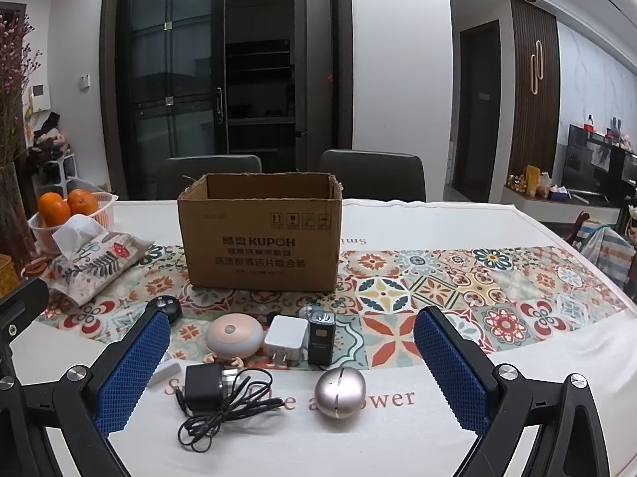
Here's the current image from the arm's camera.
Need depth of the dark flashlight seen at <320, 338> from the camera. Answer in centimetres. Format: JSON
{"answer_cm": 29.7}
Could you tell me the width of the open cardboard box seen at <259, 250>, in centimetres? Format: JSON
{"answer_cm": 23.2}
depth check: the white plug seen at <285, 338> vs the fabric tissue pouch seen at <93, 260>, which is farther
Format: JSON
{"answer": "fabric tissue pouch"}
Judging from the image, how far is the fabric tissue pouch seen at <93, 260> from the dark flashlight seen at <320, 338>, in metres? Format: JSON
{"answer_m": 0.393}
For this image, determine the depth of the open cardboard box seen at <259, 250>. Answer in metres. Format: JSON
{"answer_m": 0.420}
